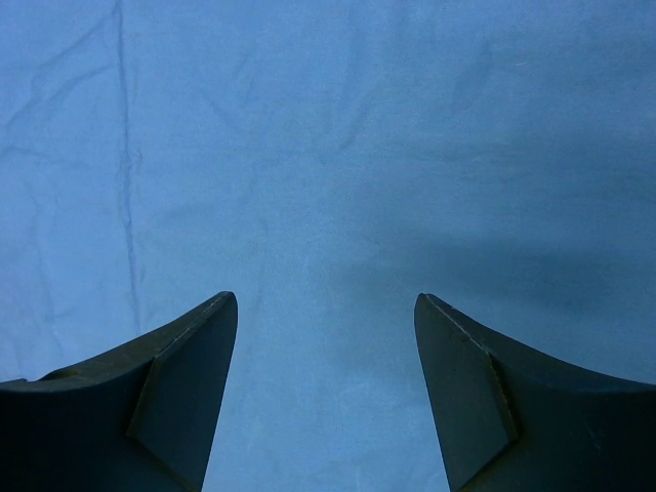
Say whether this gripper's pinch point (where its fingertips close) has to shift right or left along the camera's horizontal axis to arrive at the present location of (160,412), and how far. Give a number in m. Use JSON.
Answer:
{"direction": "left", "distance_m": 0.032}

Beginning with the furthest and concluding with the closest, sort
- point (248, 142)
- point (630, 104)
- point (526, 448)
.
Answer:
point (248, 142) → point (630, 104) → point (526, 448)

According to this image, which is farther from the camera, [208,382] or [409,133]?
[409,133]

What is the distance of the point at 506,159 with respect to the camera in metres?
0.181

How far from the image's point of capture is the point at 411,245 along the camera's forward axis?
0.671ft

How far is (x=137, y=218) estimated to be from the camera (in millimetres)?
265

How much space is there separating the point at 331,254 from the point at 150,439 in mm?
150

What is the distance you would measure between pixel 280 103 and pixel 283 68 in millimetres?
17

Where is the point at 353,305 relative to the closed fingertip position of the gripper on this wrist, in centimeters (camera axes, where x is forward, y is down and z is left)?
(7.4, 1.5, -1.8)

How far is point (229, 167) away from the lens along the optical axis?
0.233m

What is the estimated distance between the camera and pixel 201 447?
0.362ft

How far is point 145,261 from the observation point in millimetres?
270

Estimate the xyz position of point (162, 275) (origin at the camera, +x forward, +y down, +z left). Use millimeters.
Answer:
(267, 20, 108)

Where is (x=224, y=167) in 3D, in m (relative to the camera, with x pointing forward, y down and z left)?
(0.233, -0.045, 0.058)

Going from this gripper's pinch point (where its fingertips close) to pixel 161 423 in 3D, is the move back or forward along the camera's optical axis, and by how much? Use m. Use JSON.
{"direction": "back", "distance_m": 0.064}

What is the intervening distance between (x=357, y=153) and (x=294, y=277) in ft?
0.257

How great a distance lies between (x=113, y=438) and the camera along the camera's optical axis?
0.067 metres

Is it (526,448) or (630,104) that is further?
(630,104)

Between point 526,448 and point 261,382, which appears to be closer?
point 526,448

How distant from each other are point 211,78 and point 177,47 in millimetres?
29

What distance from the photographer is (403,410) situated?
0.739ft

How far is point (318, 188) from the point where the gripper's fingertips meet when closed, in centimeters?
8.3

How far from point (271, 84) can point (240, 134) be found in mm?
32

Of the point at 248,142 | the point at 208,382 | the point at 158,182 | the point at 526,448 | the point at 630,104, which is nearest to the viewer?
the point at 526,448

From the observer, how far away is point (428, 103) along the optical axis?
0.188 meters

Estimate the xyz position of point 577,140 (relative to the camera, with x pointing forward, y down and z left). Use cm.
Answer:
(17.0, -4.4, -10.7)

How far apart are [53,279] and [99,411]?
29.9cm
